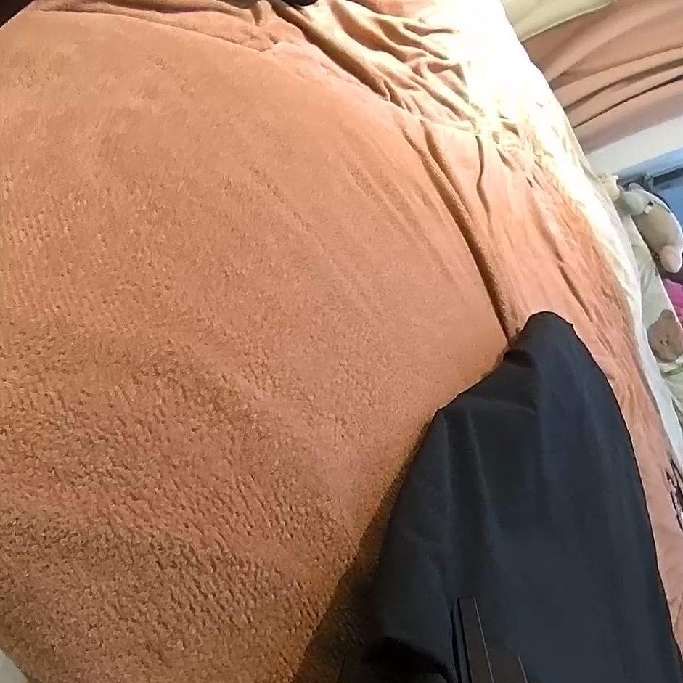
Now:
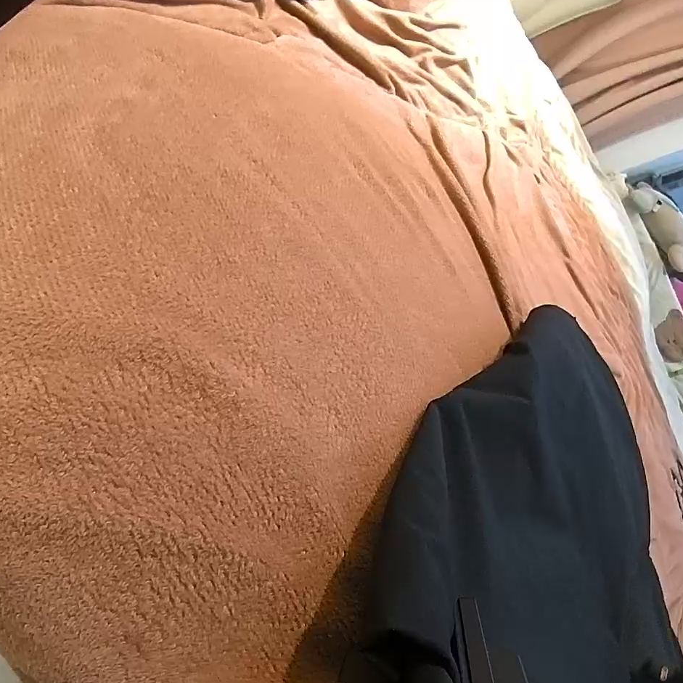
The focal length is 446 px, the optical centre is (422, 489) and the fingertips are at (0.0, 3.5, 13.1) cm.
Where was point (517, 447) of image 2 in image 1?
[522, 454]
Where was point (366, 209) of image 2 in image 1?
[367, 218]
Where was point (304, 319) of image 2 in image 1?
[310, 330]
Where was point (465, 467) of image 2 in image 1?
[470, 473]
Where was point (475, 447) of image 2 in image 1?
[481, 455]
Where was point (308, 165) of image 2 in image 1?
[309, 175]
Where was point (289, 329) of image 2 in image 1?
[297, 341]
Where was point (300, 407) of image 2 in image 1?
[309, 418]
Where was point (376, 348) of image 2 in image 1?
[379, 358]
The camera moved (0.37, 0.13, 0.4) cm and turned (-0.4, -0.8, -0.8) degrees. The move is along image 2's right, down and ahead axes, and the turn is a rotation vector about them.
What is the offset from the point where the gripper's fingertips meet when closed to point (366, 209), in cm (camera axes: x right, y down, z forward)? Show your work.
Match in image 1: (367, 218)
Lens distortion: noticeable, but triangulation still works here
Corrected for the turn = (367, 218) rotated by (0.4, 0.8, 0.8) degrees = (377, 213)
Disparity in x = 377 - 366 = 11 px
Pixels from centre = 377 - 422 = -45 px
Depth = (focal length * move right - pixels from centre * move ahead) / disparity = (446 * 0.37 - (-45) * 0.4) / 11 = (165.02 - (-18)) / 11 = 183.02 / 11 = 16.6 cm
Right of the camera ≈ -2.4 cm
Down from the camera ≈ -12.2 cm
Offset = (right, down, depth) - fingertips = (-2.4, -12.2, 16.6) - (0.0, 3.5, 13.1) = (-2.4, -15.7, 3.5) cm
Would the fingertips close on that exact spot? no
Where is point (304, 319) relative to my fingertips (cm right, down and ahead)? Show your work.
Match in image 1: (310, 330)
Lens distortion: noticeable, but triangulation still works here
Corrected for the turn = (310, 330) rotated by (0.4, 0.8, 0.8) degrees = (319, 326)
Disparity in x = 319 - 304 = 15 px
Pixels from centre = 319 - 422 = -103 px
Depth = (focal length * move right - pixels from centre * move ahead) / disparity = (446 * 0.37 - (-103) * 0.4) / 15 = (165.02 - (-41.2)) / 15 = 206.22 / 15 = 13.7 cm
Right of the camera ≈ -3.9 cm
Down from the camera ≈ -5.6 cm
Offset = (right, down, depth) - fingertips = (-3.9, -5.6, 13.7) - (0.0, 3.5, 13.1) = (-3.9, -9.1, 0.6) cm
Would the fingertips close on that exact spot? no
